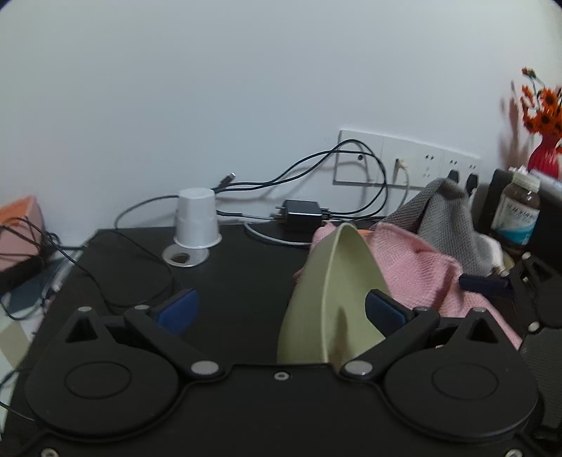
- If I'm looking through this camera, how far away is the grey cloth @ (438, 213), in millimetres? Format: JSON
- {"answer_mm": 317}
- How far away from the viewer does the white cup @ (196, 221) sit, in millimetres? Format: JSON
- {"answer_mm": 331}
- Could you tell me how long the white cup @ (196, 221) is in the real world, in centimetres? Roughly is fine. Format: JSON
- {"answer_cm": 8}
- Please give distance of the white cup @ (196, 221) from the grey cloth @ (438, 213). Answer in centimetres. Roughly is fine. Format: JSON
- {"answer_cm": 33}
